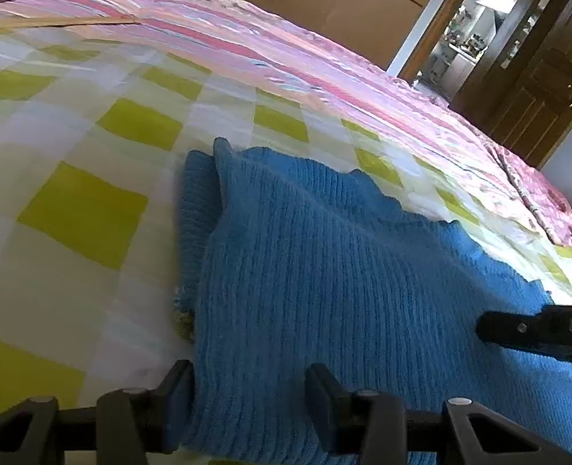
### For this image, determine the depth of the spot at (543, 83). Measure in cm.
around 228.3cm

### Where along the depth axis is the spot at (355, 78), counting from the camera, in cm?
around 79.4cm

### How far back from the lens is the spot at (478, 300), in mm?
around 249mm

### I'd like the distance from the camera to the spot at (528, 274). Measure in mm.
around 438mm

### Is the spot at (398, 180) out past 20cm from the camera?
yes

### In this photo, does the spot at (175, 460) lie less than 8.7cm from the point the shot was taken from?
no

